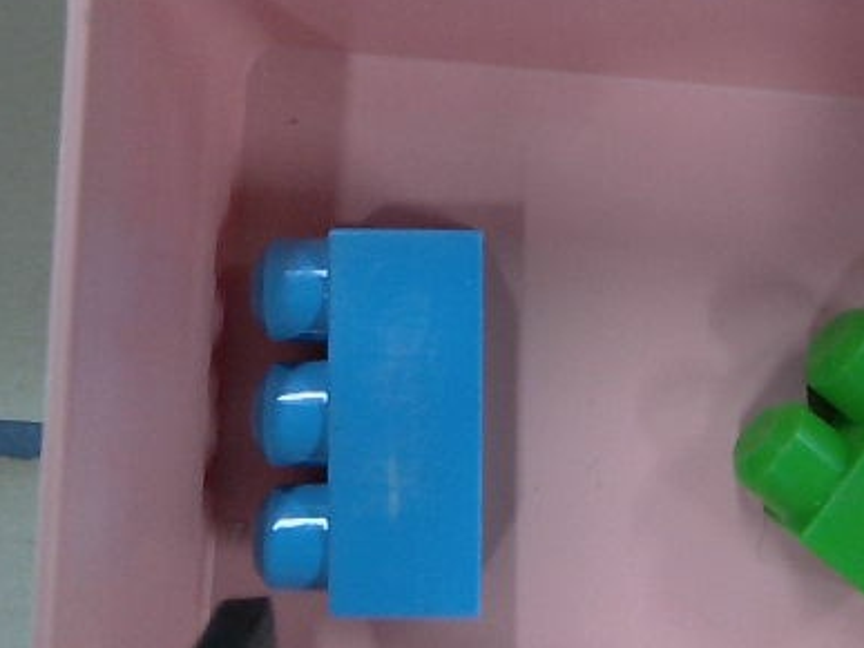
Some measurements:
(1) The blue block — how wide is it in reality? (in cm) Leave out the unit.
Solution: 6
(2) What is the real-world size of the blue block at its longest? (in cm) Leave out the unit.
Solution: 10
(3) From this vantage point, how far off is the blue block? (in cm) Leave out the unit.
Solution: 26
